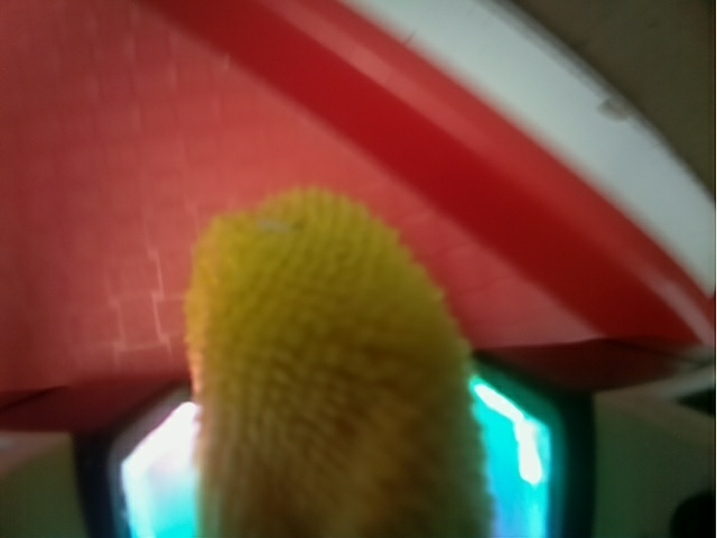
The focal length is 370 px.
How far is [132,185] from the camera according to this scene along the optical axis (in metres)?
0.070

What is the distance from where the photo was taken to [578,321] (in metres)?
0.083

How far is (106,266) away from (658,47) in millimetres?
131

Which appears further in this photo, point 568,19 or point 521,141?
point 568,19

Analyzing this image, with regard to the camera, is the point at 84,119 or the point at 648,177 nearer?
the point at 84,119

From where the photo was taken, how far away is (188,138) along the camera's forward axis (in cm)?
7.2

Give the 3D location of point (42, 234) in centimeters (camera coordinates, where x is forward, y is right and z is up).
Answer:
(6.7, -5.7, 0.8)

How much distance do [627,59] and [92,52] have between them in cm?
12.3

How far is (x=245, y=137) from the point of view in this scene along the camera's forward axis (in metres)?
0.074

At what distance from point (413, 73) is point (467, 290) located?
0.044 m

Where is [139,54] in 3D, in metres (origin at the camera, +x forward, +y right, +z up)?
(0.071, -0.041, 0.045)

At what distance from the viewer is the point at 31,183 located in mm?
67

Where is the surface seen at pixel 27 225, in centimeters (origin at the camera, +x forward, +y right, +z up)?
(6.6, -6.0, 0.9)

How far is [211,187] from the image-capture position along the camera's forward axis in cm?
7.2

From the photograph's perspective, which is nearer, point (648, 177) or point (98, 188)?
point (98, 188)

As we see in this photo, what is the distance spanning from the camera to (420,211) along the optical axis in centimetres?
7.9

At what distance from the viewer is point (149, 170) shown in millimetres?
71

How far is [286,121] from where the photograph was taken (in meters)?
0.075

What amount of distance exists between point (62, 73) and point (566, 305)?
11.8cm

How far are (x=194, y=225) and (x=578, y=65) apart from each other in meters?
0.101

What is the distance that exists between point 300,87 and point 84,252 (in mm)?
52
